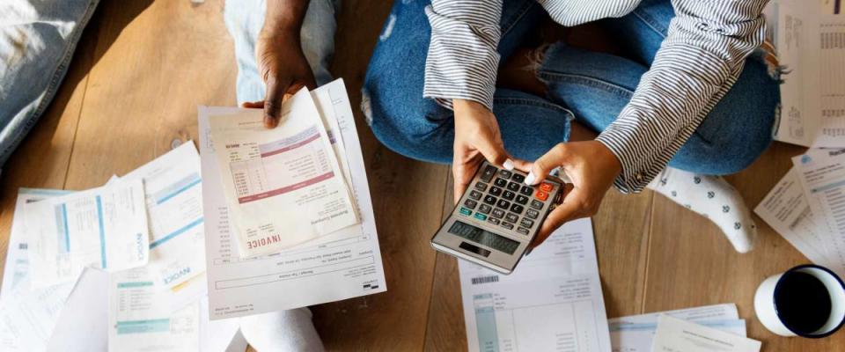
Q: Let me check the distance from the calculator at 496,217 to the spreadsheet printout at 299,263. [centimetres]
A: 26.4 cm
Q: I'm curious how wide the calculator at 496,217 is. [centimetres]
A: 9.3 cm
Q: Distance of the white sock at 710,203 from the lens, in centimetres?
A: 110.6 cm
